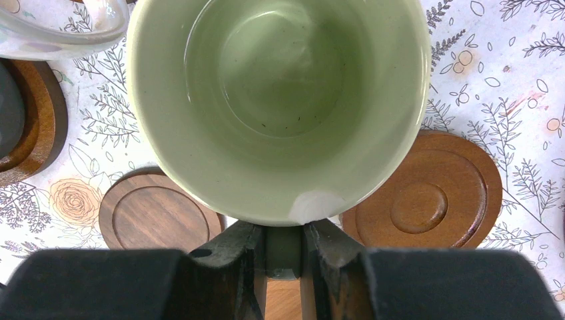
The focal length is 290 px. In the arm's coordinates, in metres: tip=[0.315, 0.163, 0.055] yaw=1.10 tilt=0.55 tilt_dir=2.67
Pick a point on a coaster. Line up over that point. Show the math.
Coaster: at (152, 217)
Where the gripper would land: (283, 198)
Error right in the image ≈ -0.094 m
Error up in the image ≈ -0.036 m
Image right, in the arm's axes = (cos(yaw), sin(yaw)) = (cos(1.10), sin(1.10)) = (0.454, 0.891)
Image up, in the arm's axes = (-sin(yaw), cos(yaw)) = (-0.891, 0.454)
Move = error right × image right + error up × image up = -0.094 × (0.454, 0.891) + (-0.036) × (-0.891, 0.454) = (-0.011, -0.100) m
Goal = tip + move = (0.315, 0.163) + (-0.011, -0.100) = (0.304, 0.063) m
Distance to move = √((-0.011)² + (-0.100)²) = 0.101 m
Lined up already (within 0.02 m)? 0.101 ≥ 0.02, so no
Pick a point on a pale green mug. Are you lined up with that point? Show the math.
Pale green mug: at (279, 85)
Where the gripper would land: (283, 198)
Error right in the image ≈ -0.001 m
Error up in the image ≈ 0.058 m
Image right, in the arm's axes = (cos(yaw), sin(yaw)) = (cos(1.10), sin(1.10)) = (0.454, 0.891)
Image up, in the arm's axes = (-sin(yaw), cos(yaw)) = (-0.891, 0.454)
Move = error right × image right + error up × image up = -0.001 × (0.454, 0.891) + 0.058 × (-0.891, 0.454) = (-0.052, 0.025) m
Goal = tip + move = (0.315, 0.163) + (-0.052, 0.025) = (0.263, 0.188) m
Distance to move = √((-0.052)² + 0.025²) = 0.058 m
Lined up (within 0.02 m)? 0.058 ≥ 0.02, so no
